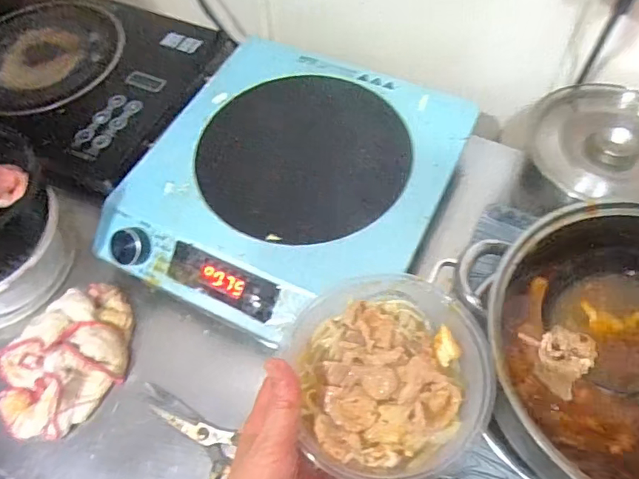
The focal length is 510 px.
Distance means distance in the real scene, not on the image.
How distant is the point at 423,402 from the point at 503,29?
578 millimetres

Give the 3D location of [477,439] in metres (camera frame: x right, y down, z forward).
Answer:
(0.133, 0.169, 0.430)

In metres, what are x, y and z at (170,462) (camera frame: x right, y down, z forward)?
(-0.141, 0.211, 0.481)

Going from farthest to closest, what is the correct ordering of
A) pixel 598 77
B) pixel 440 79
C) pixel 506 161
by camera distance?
pixel 440 79, pixel 506 161, pixel 598 77

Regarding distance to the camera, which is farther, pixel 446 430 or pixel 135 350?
pixel 135 350

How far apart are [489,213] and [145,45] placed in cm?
50.8

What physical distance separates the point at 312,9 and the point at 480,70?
10.45 inches

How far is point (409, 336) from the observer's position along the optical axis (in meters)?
0.371

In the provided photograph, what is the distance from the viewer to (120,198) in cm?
54.8

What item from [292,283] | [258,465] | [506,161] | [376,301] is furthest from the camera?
[506,161]

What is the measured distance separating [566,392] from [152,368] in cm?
39.5

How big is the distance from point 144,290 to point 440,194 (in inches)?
13.16

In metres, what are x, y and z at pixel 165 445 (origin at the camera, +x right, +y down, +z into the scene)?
(-0.149, 0.199, 0.490)

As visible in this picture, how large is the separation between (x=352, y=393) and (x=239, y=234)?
23.6cm

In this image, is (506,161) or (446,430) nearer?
(446,430)

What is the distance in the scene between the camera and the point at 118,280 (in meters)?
0.554

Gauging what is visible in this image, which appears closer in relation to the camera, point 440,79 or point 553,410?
point 553,410

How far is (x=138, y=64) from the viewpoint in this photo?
2.242ft

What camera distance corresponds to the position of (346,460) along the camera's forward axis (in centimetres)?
32.3

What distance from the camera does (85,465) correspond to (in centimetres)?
48.5

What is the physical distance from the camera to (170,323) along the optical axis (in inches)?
21.28

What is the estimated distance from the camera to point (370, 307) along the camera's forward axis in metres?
0.379

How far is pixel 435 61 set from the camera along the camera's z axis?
2.514ft
